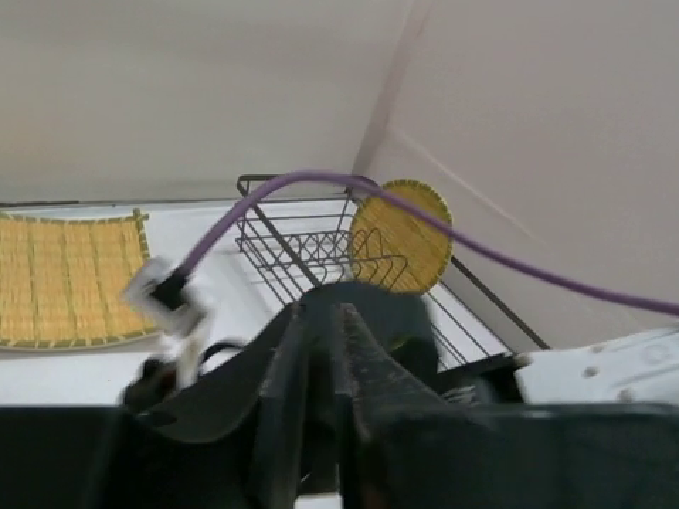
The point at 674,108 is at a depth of 68.4 centimetres.
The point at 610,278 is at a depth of 77.7 centimetres.
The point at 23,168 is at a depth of 68.0 centimetres.
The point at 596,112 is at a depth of 75.6 centimetres.
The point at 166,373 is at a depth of 29.2 centimetres.
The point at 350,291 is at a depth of 26.3 centimetres.
